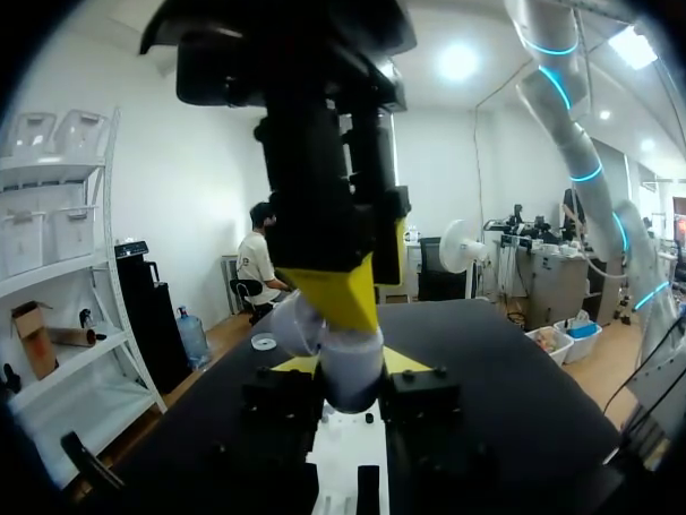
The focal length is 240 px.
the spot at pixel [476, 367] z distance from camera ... 34.6 cm
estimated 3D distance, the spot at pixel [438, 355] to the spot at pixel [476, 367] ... 8.0 cm
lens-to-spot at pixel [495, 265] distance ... 222.8 cm
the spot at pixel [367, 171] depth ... 10.9 cm
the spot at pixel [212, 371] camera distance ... 38.0 cm
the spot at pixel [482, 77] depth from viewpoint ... 161.4 cm
